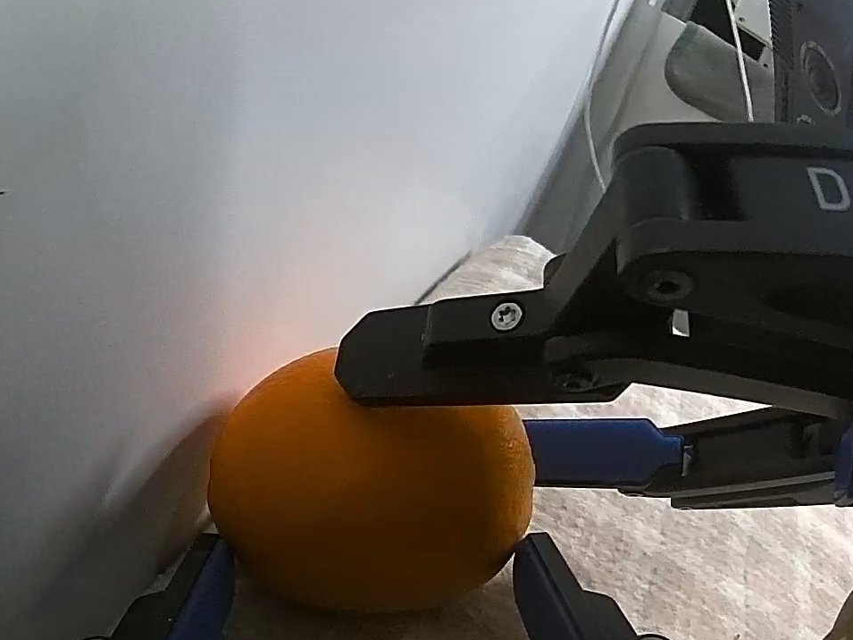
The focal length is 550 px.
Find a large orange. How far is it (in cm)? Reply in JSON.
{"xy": [338, 501], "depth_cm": 10.0}
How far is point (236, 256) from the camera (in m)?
0.097
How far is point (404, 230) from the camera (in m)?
0.176
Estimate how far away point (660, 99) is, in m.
0.427
